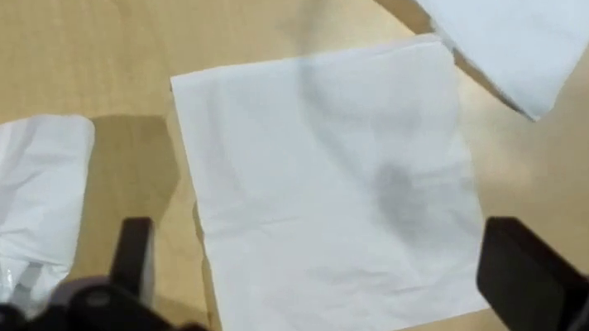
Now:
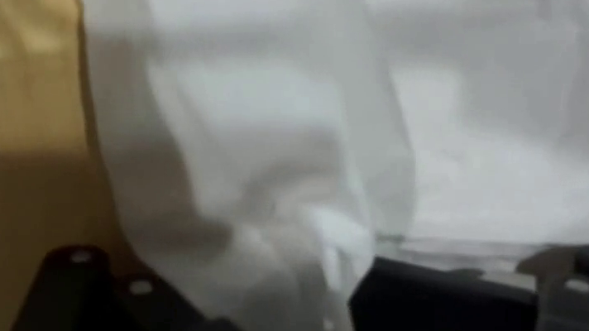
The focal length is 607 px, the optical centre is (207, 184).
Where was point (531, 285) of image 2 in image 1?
on the gripper
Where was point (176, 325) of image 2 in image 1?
on the gripper
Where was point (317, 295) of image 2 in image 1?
on the gripper
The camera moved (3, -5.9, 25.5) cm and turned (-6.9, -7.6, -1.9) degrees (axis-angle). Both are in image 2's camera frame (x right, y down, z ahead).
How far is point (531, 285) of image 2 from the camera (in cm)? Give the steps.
In image 1: it moves with the camera, so can't triangulate
Depth ≈ 12.0 cm
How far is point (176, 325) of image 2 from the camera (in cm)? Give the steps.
In image 1: it moves with the camera, so can't triangulate
Depth ≈ 10.6 cm
